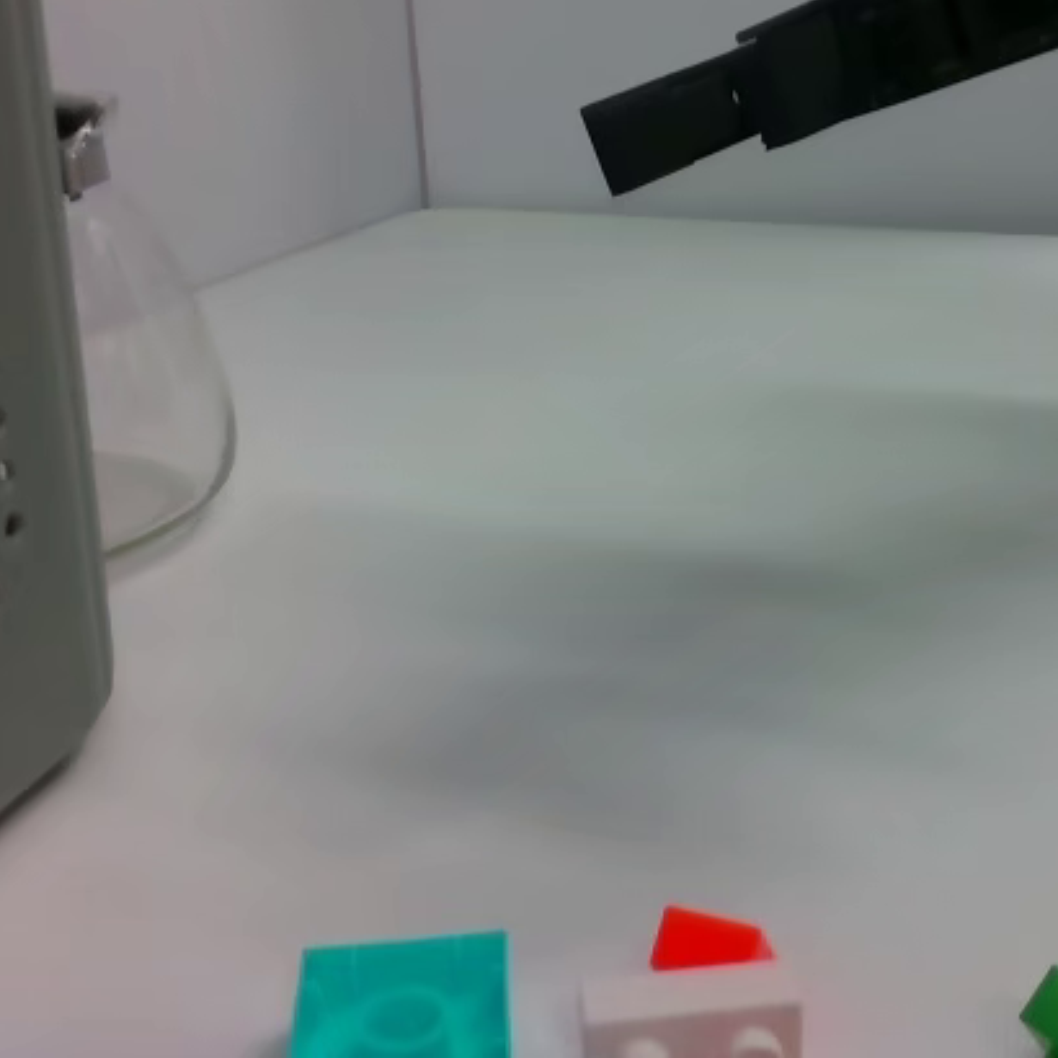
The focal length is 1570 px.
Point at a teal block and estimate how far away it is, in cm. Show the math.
Position in the image: (401, 1002)
Endpoints: (298, 994), (509, 994)
Span in the image = 509 - 298 = 211 px
Actual span: about 3.2 cm
Depth = focal length * actual span / span in the image = 1570 * 3.2 / 211 = 23.8 cm
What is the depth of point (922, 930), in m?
0.266
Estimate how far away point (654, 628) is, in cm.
37.5
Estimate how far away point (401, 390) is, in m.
0.561
